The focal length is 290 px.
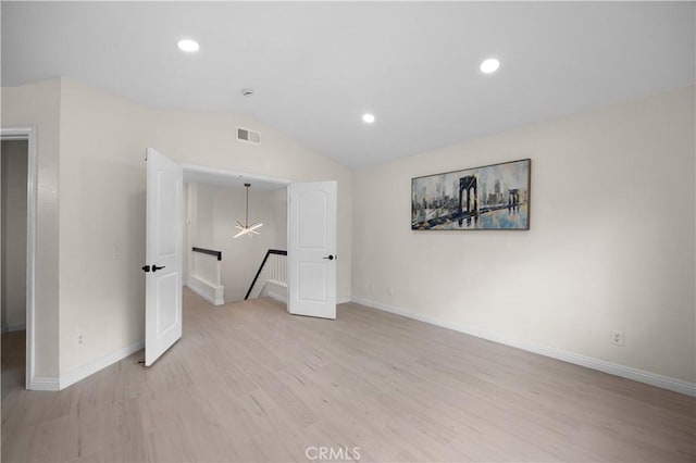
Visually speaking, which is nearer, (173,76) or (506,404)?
(506,404)

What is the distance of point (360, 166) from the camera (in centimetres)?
530

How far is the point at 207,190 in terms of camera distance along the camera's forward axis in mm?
7191

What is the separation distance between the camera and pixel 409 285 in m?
4.57

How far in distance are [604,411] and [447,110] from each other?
303cm

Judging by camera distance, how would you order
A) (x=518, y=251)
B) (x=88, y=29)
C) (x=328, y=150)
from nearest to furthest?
(x=88, y=29) < (x=518, y=251) < (x=328, y=150)

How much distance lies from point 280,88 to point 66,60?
1762 millimetres

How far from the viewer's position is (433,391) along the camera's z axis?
8.03 ft

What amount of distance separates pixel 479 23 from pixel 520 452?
2870 mm

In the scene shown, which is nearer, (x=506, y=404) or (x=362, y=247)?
(x=506, y=404)

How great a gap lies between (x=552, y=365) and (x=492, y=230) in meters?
1.53

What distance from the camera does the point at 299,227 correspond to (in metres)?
4.61

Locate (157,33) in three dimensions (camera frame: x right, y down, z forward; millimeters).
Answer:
(-1450, -1508, 2225)

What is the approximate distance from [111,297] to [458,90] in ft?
13.3

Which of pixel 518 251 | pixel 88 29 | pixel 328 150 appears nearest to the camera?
pixel 88 29

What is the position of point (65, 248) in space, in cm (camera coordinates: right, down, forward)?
(-245, 15, 254)

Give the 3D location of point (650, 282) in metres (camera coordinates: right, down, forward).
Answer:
(2.67, 0.45, 2.58)

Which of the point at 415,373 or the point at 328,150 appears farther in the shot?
the point at 328,150

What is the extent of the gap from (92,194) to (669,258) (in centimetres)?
517

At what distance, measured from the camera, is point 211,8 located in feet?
6.64

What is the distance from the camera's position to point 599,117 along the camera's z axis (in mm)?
2844

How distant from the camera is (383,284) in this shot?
4.96 m

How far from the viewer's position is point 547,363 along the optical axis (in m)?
2.98
